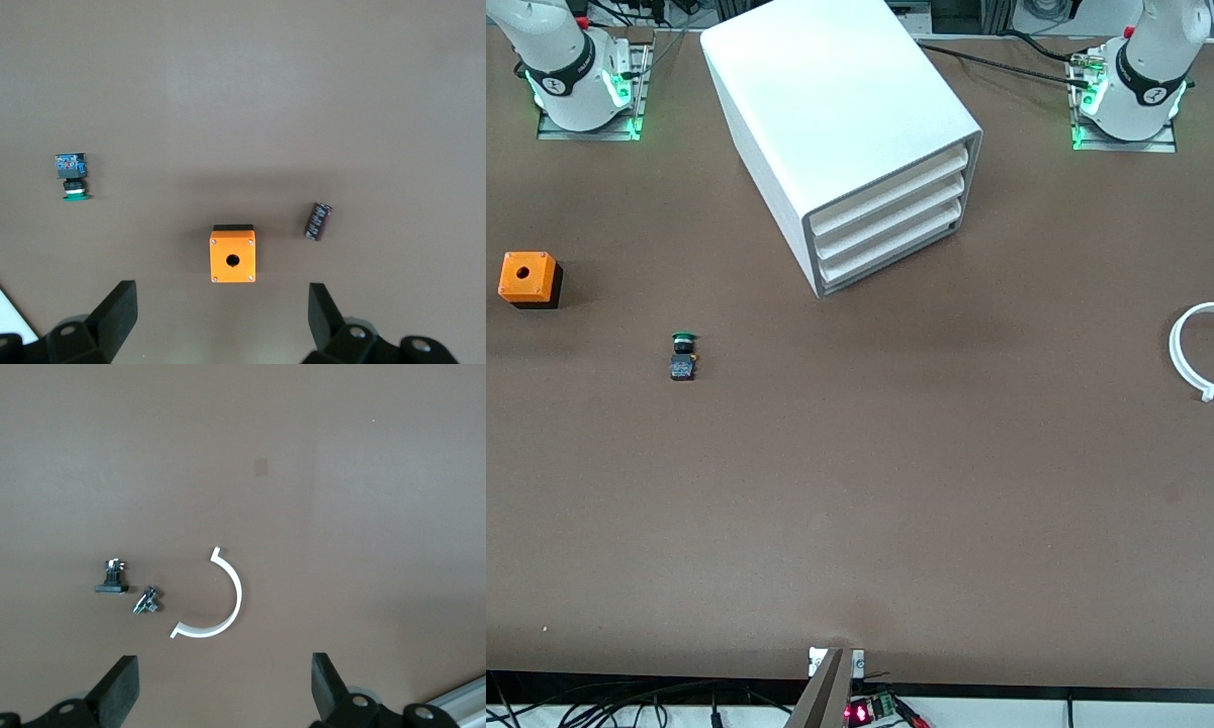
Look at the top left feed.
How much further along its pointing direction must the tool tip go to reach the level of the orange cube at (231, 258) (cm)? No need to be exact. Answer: about 32 centimeters
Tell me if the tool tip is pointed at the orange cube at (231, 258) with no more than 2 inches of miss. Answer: nope
